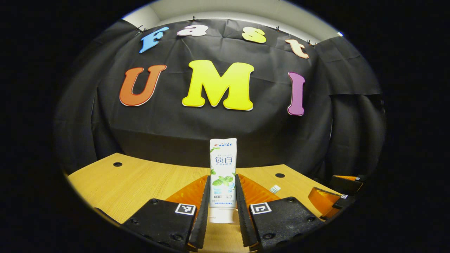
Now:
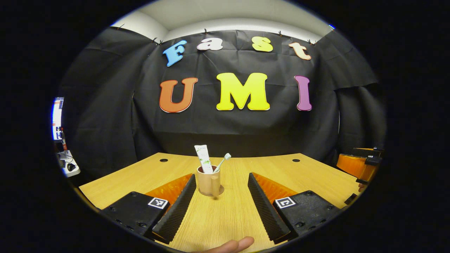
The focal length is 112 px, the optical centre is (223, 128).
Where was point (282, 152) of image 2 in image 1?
[262, 163]
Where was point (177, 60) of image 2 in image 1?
[151, 46]
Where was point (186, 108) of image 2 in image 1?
[146, 101]
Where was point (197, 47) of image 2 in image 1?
[178, 33]
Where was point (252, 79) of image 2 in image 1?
[234, 70]
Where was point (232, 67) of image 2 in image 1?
[211, 54]
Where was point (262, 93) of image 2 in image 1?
[244, 89]
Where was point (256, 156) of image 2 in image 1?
hidden
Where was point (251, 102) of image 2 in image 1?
[229, 98]
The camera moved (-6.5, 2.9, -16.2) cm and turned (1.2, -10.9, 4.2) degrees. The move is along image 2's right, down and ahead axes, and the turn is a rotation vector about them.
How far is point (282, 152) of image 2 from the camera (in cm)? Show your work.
In image 1: (262, 163)
Lens distortion: too large to triangulate
Estimated depth: about 67.9 cm
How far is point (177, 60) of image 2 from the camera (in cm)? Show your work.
In image 1: (151, 46)
Lens distortion: too large to triangulate
Estimated depth: about 68.2 cm
